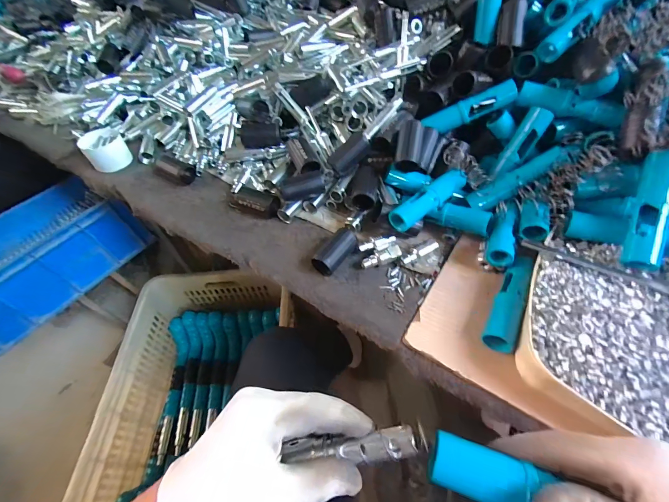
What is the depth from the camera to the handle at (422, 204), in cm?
41.2
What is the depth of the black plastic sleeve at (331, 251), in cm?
41.3
